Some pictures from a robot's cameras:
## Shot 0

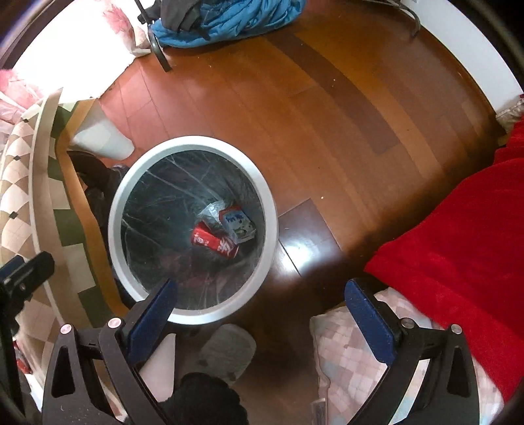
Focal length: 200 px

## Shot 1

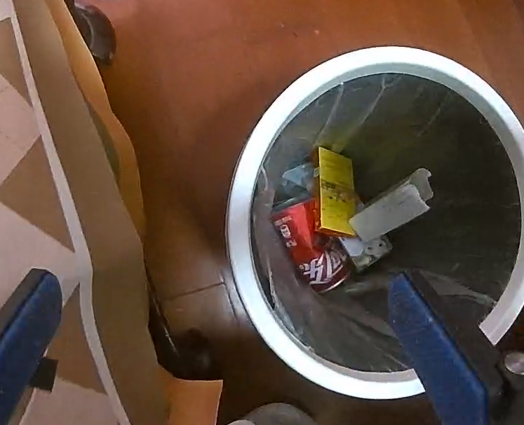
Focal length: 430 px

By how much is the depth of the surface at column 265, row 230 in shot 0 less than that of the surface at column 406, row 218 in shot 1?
17.4 cm.

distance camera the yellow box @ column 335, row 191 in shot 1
46.9 cm.

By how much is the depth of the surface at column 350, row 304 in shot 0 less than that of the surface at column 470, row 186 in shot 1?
25.4 cm.

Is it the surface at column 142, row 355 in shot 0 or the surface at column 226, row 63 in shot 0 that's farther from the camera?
The surface at column 226, row 63 in shot 0.

